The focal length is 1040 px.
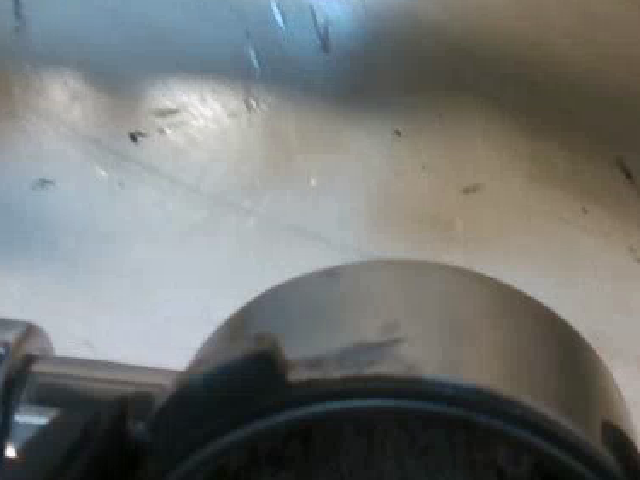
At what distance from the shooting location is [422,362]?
0.09 meters

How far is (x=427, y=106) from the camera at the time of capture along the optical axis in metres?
0.23

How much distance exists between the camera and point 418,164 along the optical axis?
238 millimetres

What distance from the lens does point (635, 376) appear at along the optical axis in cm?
24.6

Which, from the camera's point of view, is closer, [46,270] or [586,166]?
[586,166]

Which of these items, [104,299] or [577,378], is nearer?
[577,378]

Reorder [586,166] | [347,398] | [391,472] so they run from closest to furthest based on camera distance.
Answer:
1. [347,398]
2. [391,472]
3. [586,166]

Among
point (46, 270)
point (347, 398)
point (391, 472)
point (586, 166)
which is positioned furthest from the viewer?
point (46, 270)

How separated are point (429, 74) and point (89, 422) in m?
0.15

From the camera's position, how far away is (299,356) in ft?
0.31

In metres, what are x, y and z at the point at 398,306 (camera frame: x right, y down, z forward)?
(0.008, 0.007, 0.104)

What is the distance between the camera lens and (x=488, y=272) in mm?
243

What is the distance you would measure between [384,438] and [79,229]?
0.526ft

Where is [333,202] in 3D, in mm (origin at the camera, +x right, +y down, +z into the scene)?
(3, -9, 244)

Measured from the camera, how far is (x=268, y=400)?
0.09m

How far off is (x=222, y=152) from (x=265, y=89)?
18mm

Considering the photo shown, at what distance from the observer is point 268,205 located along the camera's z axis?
247 millimetres

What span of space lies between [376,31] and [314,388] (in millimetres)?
153

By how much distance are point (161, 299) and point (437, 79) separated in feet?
0.29

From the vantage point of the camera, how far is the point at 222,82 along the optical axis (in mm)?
239

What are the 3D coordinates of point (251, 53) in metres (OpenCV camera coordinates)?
(-0.015, -0.042, 0.235)

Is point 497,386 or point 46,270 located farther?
point 46,270
